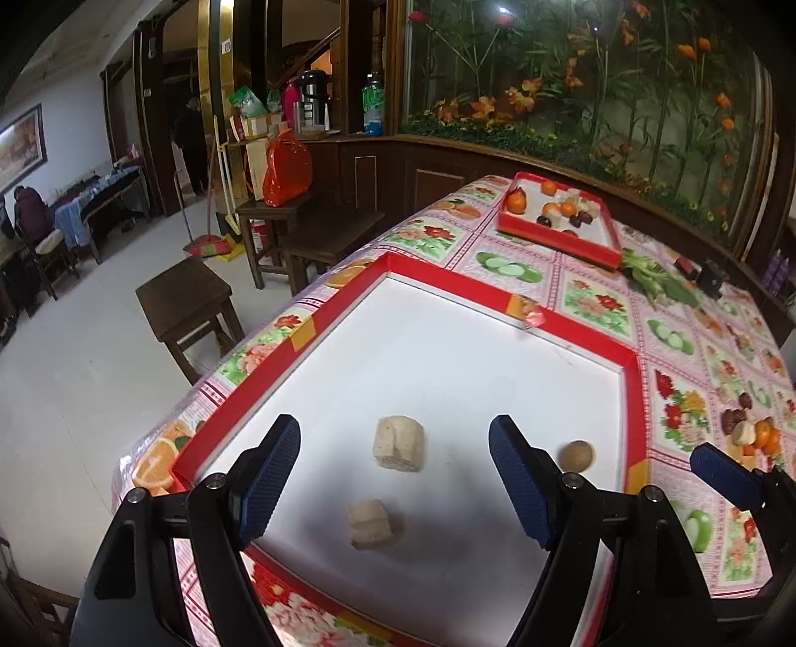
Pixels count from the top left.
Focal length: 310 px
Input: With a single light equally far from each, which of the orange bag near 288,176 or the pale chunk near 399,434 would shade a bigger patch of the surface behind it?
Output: The orange bag.
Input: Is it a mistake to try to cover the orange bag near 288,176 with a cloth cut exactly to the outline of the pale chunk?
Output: Yes.
